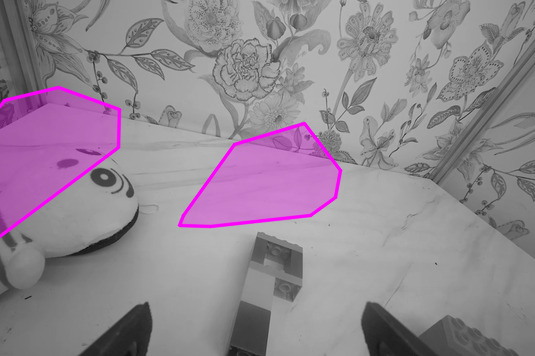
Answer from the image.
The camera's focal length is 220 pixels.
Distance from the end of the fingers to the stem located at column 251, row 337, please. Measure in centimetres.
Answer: 11.5 cm.
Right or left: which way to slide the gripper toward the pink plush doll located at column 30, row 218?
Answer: Left.
